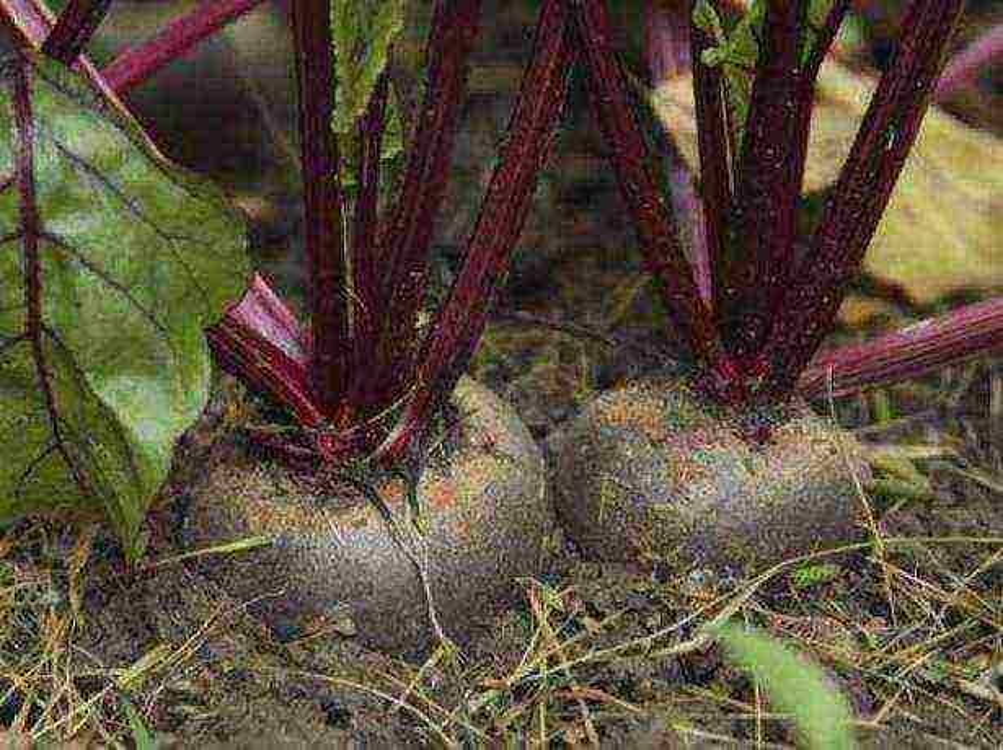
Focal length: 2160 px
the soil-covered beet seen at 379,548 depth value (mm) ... 515
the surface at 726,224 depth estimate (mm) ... 530
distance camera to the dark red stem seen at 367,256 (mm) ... 497
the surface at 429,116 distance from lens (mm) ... 478
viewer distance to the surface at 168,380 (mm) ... 469
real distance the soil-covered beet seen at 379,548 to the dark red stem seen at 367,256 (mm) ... 71
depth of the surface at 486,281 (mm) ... 509
